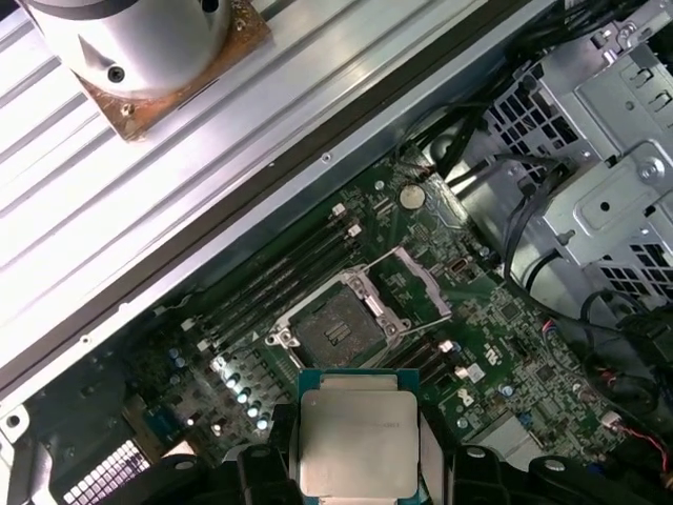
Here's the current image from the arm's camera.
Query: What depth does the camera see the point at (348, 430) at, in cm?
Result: 14.8 centimetres from the camera.
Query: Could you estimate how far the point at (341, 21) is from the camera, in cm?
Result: Somewhere near 36.4 centimetres.
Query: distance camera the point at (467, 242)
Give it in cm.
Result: 34.0 centimetres from the camera.
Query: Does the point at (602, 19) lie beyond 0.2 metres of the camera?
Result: Yes.
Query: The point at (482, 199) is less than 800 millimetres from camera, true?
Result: Yes.
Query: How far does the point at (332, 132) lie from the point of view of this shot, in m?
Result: Depth: 0.189 metres.
